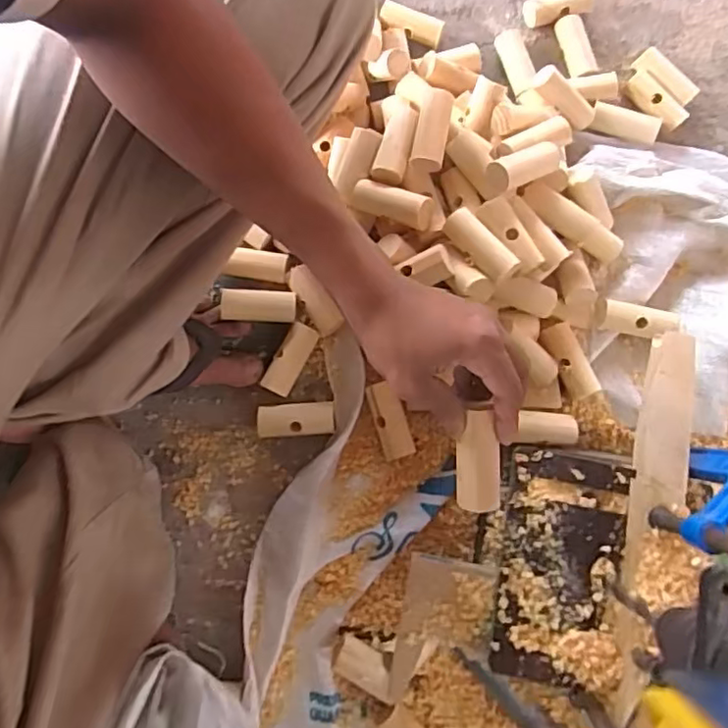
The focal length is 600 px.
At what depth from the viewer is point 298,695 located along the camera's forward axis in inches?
24.18

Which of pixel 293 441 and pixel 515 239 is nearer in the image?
pixel 515 239

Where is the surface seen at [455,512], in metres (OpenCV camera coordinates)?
(0.088, 0.134, 0.596)

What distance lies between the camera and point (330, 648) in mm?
610

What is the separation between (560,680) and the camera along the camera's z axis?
0.474m

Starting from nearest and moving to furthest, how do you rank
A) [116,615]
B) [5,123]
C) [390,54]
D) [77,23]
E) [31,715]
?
[77,23]
[5,123]
[31,715]
[116,615]
[390,54]

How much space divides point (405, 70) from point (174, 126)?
1.139ft

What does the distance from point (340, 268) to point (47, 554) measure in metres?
0.317

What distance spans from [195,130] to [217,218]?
132mm

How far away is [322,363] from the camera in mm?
636

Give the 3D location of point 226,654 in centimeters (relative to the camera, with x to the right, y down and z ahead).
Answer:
(-12.7, 26.3, 61.7)

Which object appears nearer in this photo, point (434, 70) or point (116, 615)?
point (116, 615)

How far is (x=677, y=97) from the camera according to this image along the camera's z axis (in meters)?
0.610

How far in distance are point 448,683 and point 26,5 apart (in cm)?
60.6

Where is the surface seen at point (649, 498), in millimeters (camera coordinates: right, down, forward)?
(213, 97, 466)

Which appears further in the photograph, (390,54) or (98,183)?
(390,54)

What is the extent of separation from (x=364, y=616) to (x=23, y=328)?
1.325 feet

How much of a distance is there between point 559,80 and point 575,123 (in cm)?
5.1

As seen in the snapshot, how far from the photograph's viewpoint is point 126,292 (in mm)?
489

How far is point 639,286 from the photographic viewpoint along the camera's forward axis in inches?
24.02

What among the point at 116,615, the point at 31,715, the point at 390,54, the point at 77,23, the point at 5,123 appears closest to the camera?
the point at 77,23

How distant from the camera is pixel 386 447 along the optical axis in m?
0.602

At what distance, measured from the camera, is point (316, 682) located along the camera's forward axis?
612mm
